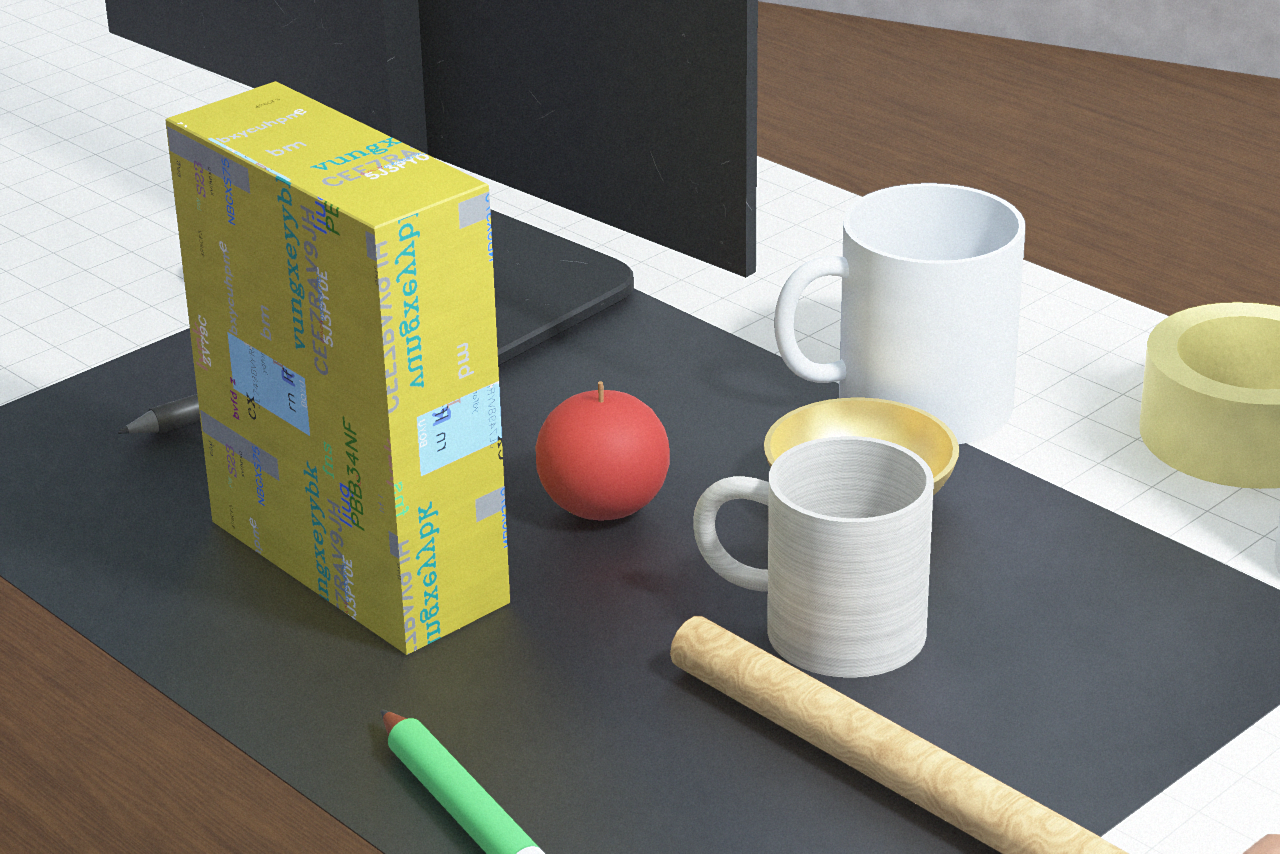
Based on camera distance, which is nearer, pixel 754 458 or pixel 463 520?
pixel 463 520

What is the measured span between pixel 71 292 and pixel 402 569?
426 mm

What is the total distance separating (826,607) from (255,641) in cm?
26.2

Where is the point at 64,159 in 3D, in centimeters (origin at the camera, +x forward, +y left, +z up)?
(166.1, 36.3, 16.9)

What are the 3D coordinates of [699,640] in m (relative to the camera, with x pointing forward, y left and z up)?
(1.155, -0.026, -0.094)

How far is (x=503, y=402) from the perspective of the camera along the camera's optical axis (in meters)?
1.39

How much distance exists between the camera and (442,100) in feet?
4.65

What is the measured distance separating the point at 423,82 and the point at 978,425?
1.157 ft

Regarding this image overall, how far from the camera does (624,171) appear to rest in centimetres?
134.1

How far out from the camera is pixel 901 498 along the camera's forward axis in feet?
3.90

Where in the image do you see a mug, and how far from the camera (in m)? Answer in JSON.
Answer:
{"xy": [836, 565], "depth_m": 1.140}

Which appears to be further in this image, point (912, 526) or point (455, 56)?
point (455, 56)

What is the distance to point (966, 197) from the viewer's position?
53.52 inches

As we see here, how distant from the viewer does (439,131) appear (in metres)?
1.43

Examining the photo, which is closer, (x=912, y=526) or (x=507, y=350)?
(x=912, y=526)

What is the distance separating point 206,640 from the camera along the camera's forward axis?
1.20 metres

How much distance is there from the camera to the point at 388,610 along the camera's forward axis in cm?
118.6

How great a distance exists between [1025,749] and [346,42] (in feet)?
1.81
